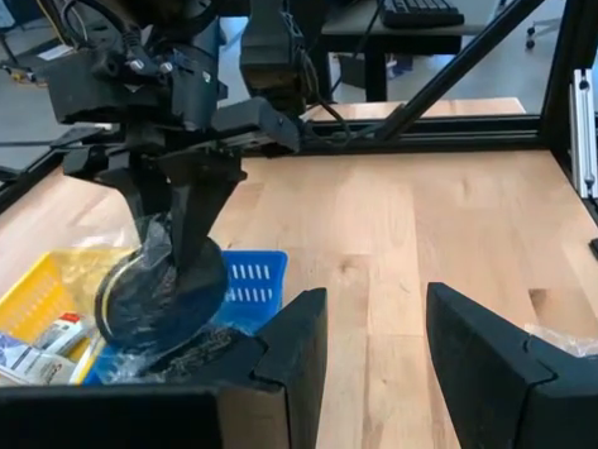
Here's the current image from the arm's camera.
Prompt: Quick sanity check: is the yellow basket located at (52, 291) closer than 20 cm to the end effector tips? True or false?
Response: false

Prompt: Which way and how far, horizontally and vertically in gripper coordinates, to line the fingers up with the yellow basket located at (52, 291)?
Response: 26.4 cm left; 12.4 cm down

